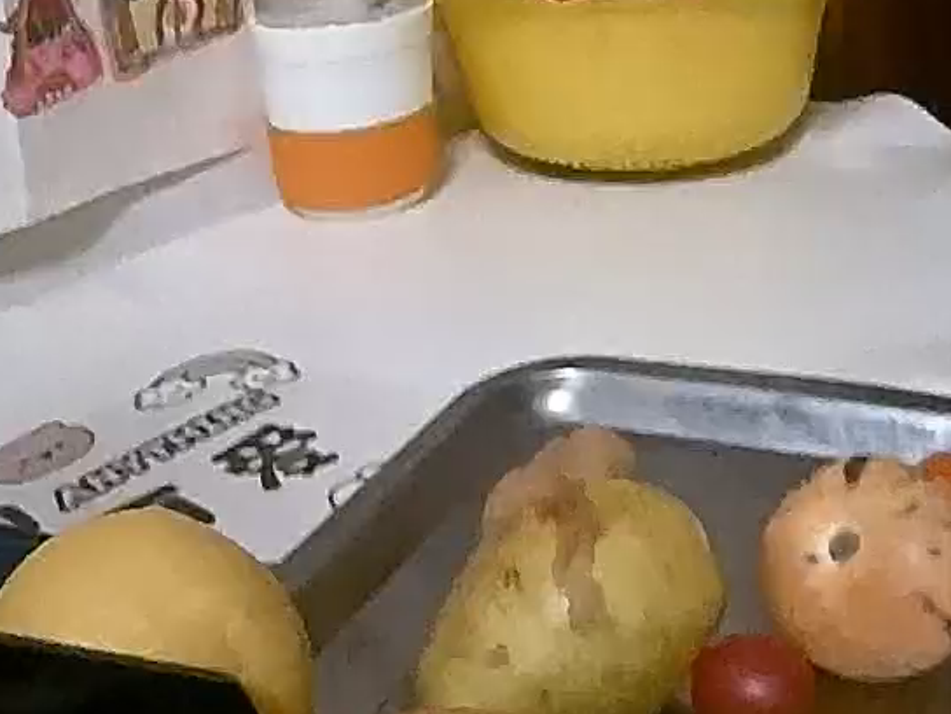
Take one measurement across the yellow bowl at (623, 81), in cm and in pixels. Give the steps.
Actual span: about 16.7 cm
Opposite edges: (459, 63), (815, 55)
Span in pixels = sqrt((815 - 459)^2 + (63 - 55)^2) = 356 px
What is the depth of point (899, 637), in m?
0.272
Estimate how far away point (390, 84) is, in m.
0.552
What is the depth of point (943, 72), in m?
0.813
